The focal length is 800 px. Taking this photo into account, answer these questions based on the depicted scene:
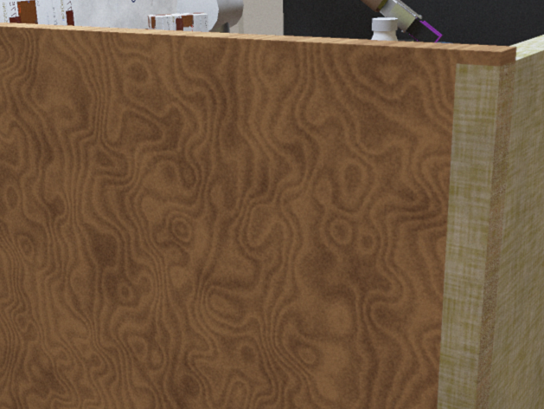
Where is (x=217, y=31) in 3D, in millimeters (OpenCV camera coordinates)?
(-92, -291, 1358)

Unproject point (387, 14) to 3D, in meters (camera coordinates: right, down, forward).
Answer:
(0.166, -0.274, 1.171)

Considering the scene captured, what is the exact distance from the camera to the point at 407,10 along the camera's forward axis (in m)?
1.167

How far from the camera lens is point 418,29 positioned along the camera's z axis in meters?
1.186

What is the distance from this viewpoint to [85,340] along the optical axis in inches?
22.60

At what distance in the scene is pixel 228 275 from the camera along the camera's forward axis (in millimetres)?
476

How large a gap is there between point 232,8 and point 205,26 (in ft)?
0.390

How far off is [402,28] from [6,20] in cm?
54.9

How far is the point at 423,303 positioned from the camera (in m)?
0.405

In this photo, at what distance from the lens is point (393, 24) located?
3.129 feet

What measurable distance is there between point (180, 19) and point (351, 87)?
2.947 ft

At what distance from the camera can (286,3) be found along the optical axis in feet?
5.543

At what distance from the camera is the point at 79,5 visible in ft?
5.026

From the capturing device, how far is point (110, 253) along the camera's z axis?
53.3 cm

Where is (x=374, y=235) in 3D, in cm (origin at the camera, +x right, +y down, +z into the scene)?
(5.3, 1.6, 41.1)
